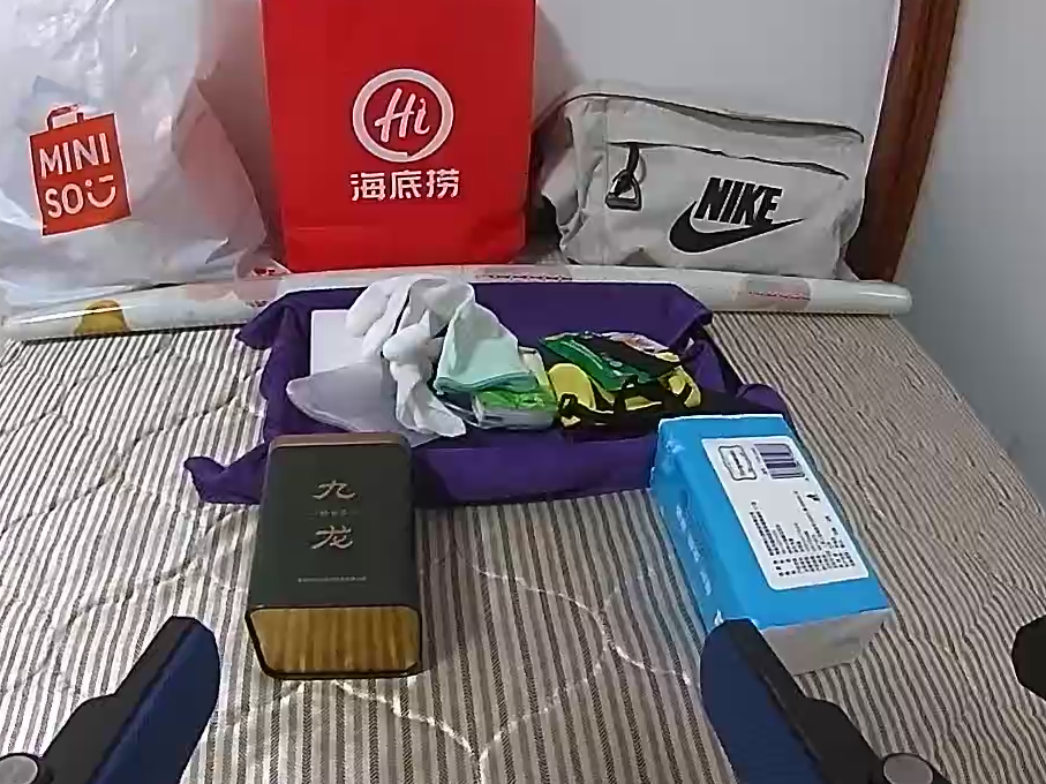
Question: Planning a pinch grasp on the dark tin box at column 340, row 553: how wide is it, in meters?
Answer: That'd be about 0.077 m.

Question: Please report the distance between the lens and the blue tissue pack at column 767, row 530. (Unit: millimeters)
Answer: That's 347 mm.

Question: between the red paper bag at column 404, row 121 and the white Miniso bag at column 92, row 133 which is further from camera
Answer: The red paper bag is deeper.

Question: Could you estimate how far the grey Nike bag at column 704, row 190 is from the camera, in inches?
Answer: Approximately 23.7 in.

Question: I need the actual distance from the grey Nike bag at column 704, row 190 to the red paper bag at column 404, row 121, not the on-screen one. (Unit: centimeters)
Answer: 28.0 cm or so.

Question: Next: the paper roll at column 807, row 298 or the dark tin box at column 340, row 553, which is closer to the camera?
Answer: It looks like the dark tin box is nearer.

